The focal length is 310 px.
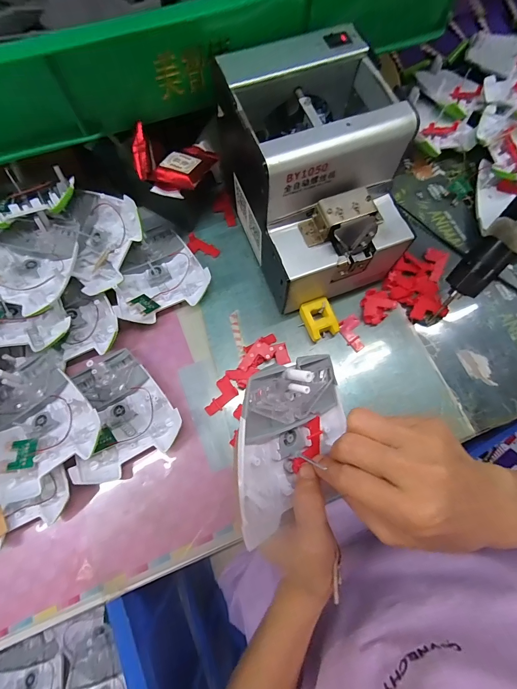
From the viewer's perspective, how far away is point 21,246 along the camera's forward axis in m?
0.31

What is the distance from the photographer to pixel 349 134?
9.04 inches

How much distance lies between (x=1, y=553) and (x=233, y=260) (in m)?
0.35

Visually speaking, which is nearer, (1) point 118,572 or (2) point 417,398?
(1) point 118,572

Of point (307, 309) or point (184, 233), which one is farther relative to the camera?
point (184, 233)

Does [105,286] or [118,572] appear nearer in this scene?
[118,572]

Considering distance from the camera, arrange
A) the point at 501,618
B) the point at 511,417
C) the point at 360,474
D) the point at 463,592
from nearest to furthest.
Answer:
the point at 360,474 → the point at 501,618 → the point at 463,592 → the point at 511,417

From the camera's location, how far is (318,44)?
25.4cm

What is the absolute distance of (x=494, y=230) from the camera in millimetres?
280

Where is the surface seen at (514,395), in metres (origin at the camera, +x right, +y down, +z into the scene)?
(0.260, 0.052, 0.320)

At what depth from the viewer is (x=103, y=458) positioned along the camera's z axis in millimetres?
287

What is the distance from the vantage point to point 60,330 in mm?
302

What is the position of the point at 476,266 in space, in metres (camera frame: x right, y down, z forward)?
(0.203, -0.073, 0.293)

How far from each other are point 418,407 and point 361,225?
0.18m

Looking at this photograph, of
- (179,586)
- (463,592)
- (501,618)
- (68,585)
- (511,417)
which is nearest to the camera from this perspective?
(501,618)

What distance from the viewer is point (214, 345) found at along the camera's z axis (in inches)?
13.11

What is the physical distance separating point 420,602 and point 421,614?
0.01 m

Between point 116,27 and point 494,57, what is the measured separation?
0.49 m

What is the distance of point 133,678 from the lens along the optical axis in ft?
1.00

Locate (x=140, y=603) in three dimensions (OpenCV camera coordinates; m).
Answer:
(-0.139, 0.306, 0.371)

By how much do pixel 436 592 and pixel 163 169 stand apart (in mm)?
429

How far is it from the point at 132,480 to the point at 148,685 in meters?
0.21

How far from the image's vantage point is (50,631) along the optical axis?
0.38 m
